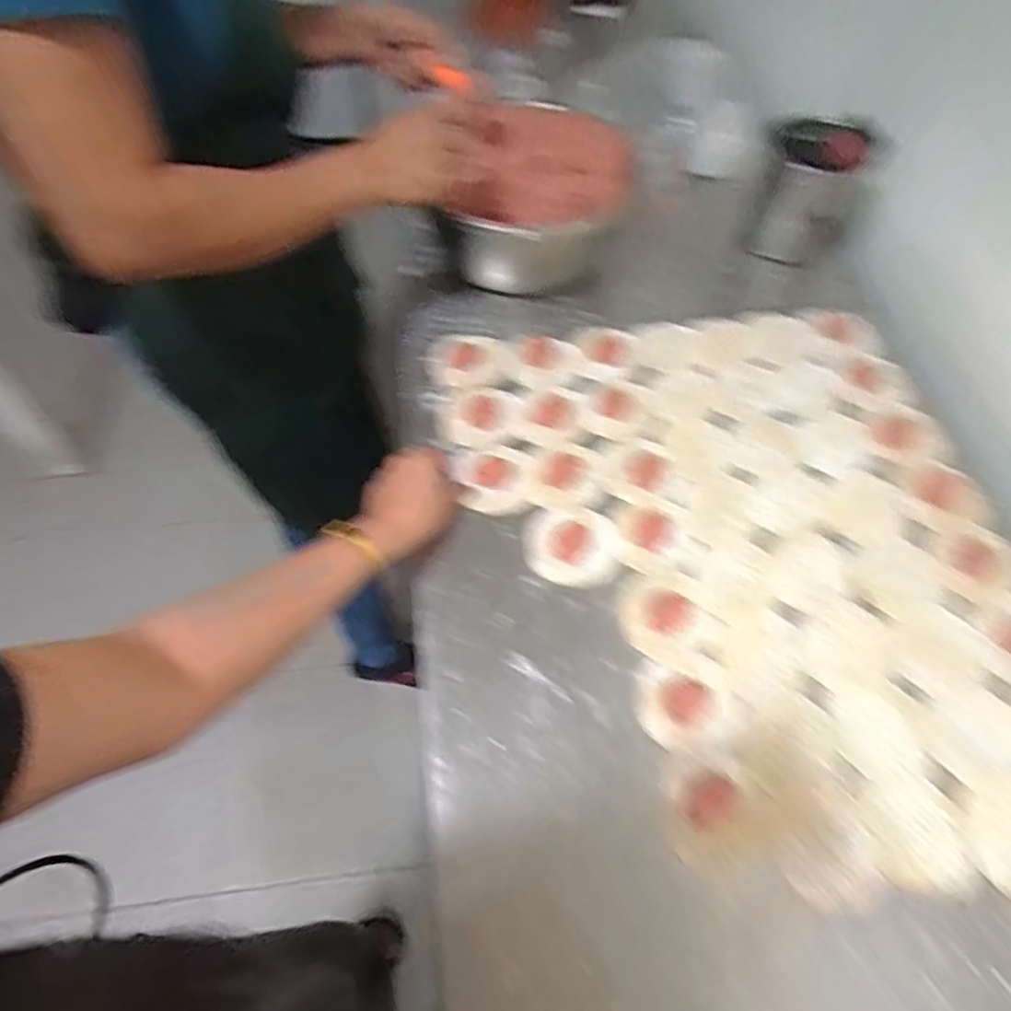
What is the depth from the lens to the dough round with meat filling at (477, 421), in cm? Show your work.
Edges: (436, 416), (515, 416)
Real size parallel to the image plane: about 8.7 cm
Size in pixels = 515 - 436 = 79 px
Focal length: about 630 px
Depth = focal length * real size / size in pixels = 630 * 8.7 / 79 = 69.4 cm
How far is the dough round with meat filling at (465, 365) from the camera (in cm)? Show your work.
Edges: (425, 362), (515, 362)
Real size parallel to the image plane: about 10.5 cm
Size in pixels = 515 - 425 = 90 px
Depth = focal length * real size / size in pixels = 630 * 10.5 / 90 = 73.5 cm
